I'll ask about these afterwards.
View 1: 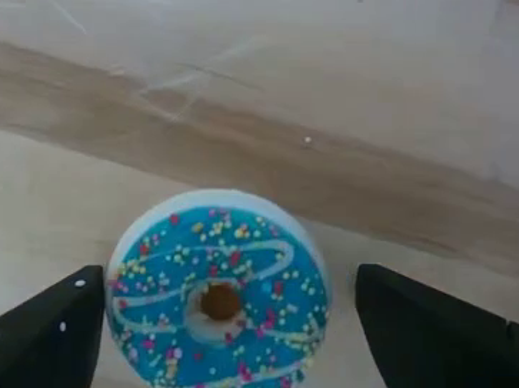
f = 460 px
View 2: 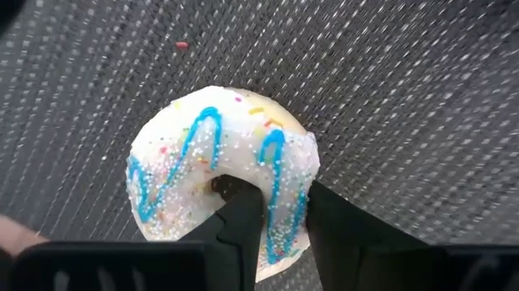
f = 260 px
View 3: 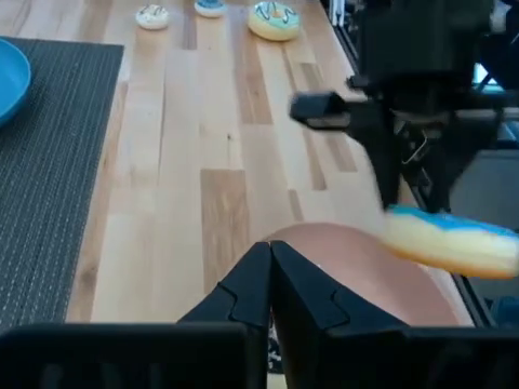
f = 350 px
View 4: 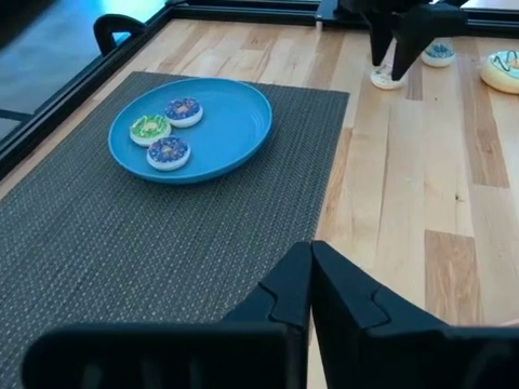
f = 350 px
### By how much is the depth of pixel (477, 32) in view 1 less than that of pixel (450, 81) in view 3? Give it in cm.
10.1

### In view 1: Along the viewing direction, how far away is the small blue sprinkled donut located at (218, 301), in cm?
9.5

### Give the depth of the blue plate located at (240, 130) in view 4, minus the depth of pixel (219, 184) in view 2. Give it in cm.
33.8

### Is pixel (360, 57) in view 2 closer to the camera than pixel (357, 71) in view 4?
yes

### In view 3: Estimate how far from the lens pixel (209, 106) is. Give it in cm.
43.2

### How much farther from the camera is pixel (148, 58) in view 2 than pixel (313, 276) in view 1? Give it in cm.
2.7

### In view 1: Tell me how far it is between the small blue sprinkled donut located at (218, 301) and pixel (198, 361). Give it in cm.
1.3

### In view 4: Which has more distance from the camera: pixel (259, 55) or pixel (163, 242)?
pixel (259, 55)

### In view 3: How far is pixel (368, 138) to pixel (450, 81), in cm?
6.0

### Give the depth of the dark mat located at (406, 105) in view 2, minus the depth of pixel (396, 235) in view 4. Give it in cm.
-21.6

